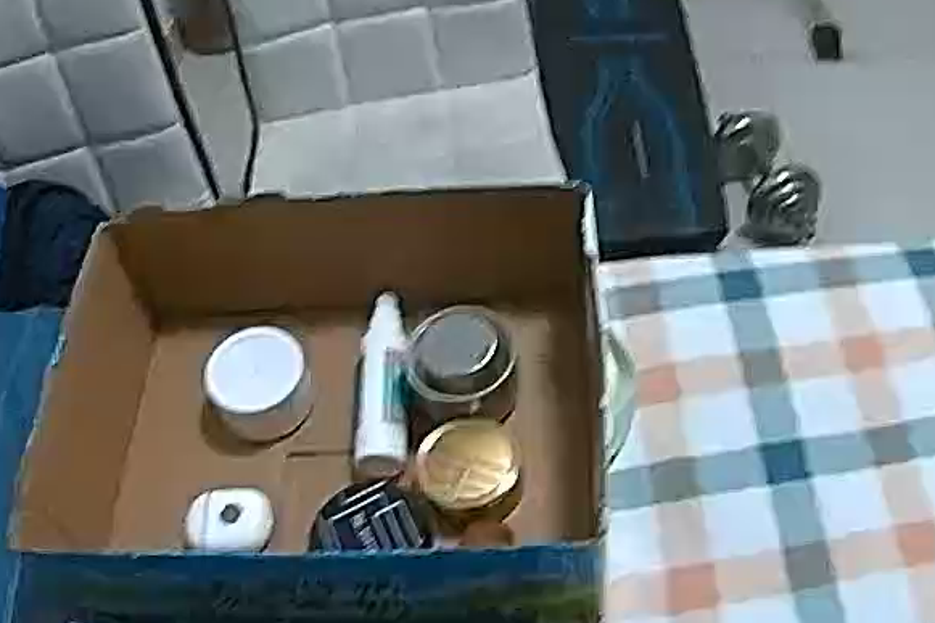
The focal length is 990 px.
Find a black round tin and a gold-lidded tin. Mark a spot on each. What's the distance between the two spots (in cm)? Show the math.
Black round tin: at (369, 517), depth ≈ 56.7 cm
Gold-lidded tin: at (467, 469), depth ≈ 58.1 cm
Offset in the image plane ≈ 6.3 cm
Depth offset = 58.1 - 56.7 = 1.4 cm
Total distance = √(offset in the image plane² + depth offset²) = √(6.3² + 1.4²) = 6.5 cm
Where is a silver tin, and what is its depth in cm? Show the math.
Pixel: (461, 359)
Edge pixels: (460, 306), (460, 417)
Size in pixels = 417 - 306 = 111 px
True size ≈ 6.8 cm
Distance from the camera = focal length · true size / size in pixels = 990 · 6.8 / 111 = 60.6 cm
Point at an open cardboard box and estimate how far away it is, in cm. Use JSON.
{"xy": [70, 371], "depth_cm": 57.6}
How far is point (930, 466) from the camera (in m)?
0.588
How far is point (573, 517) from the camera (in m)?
0.584
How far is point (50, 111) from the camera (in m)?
1.098
